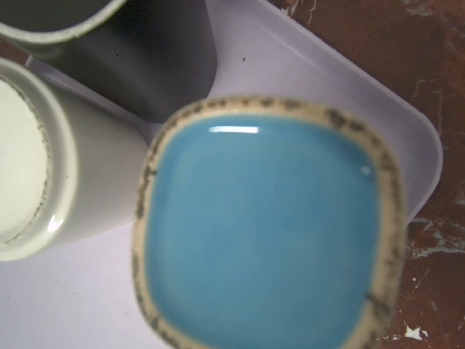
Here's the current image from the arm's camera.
Prompt: what's the forward distance to the black mug at pixel (136, 49) from the fingertips along the approach axis
Report lengths in centimeters. Round it.
Response: 4

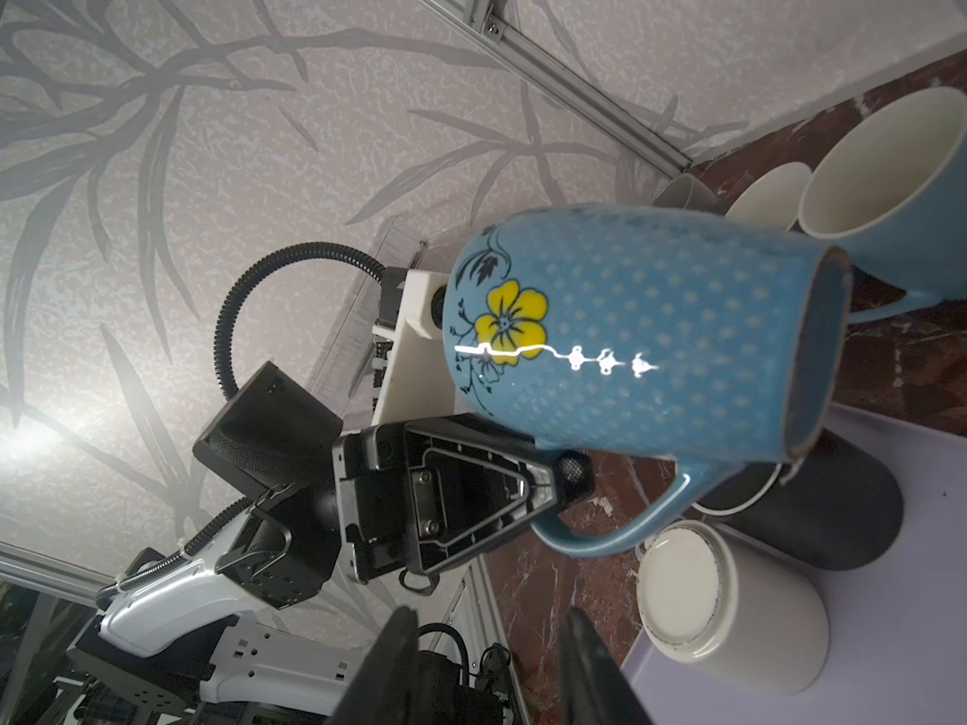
Prompt: what's the forward distance to the black mug at pixel (822, 508) from the fingertips along the approach axis
Report lengths in centimeters. Round it.
Response: 12

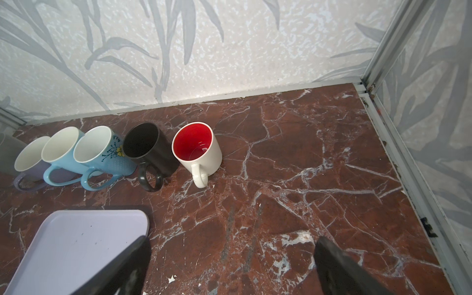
Prompt: what's the forward distance to the black mug at pixel (164, 165) from the fingertips along the approach axis
Report lengths in centimeters. Round it.
Response: 24

